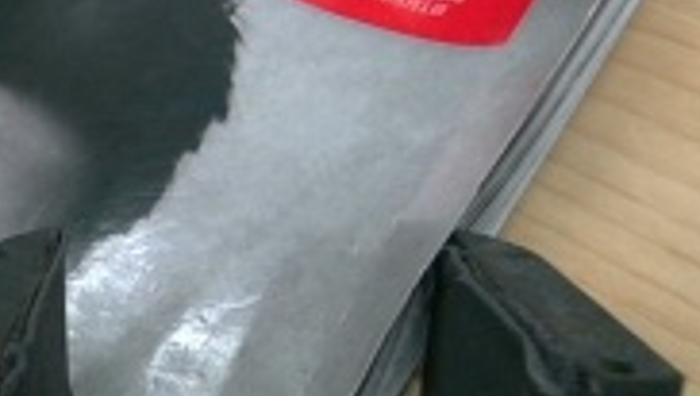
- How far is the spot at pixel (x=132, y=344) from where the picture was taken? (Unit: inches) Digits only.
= 3.6
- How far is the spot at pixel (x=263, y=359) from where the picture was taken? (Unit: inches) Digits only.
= 3.6
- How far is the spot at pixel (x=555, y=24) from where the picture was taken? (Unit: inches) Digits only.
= 4.5
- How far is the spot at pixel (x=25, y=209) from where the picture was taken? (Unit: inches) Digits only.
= 4.0
